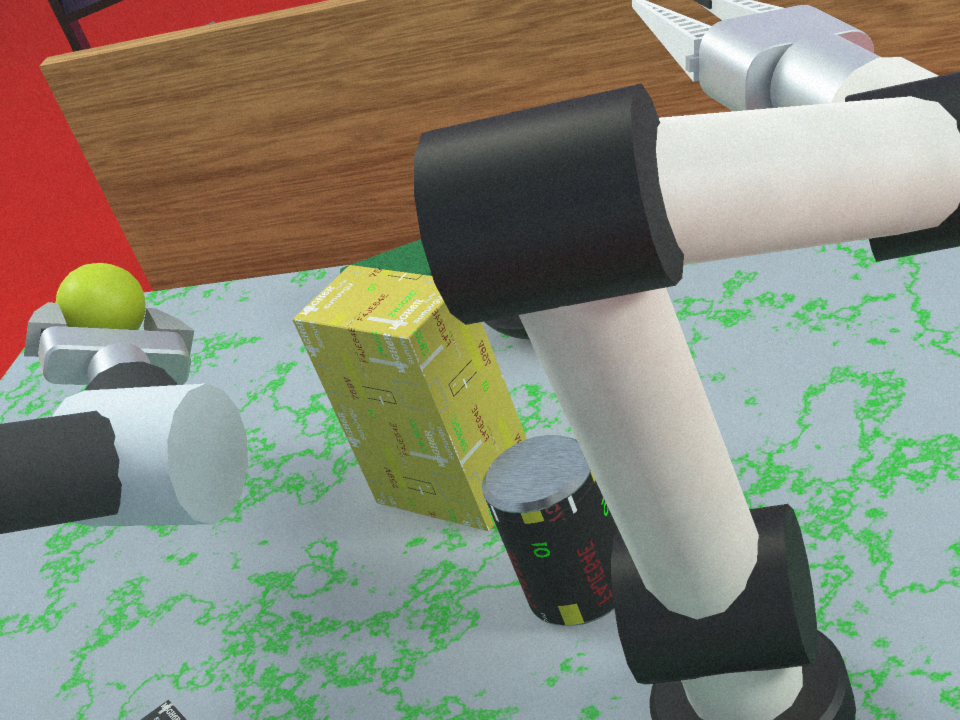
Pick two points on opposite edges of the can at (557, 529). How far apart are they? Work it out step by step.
Actual span: about 12.7 cm
Edges: (521, 441), (595, 619)
Apparent span = sqrt((595 - 521)^2 + (619 - 441)^2) = 193 px
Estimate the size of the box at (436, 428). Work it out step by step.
Actual span: about 20.9 cm
Edges: (362, 267), (483, 529)
Apparent span = sqrt((483 - 362)^2 + (529 - 267)^2) = 289 px
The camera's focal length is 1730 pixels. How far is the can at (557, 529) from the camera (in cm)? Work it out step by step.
Distance from the camera = focal length * actual span / apparent span = 1730 * 12.7 / 193 = 113.8 cm
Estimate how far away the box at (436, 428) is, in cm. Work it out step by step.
Distance from the camera = focal length * actual span / apparent span = 1730 * 20.9 / 289 = 125.1 cm
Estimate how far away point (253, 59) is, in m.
1.729
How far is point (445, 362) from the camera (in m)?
1.188
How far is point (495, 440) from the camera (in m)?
1.242
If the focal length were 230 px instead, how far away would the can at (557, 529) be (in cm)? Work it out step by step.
Distance from the camera = focal length * actual span / apparent span = 230 * 12.7 / 193 = 15.1 cm
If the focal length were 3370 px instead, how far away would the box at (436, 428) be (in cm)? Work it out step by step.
Distance from the camera = focal length * actual span / apparent span = 3370 * 20.9 / 289 = 243.7 cm
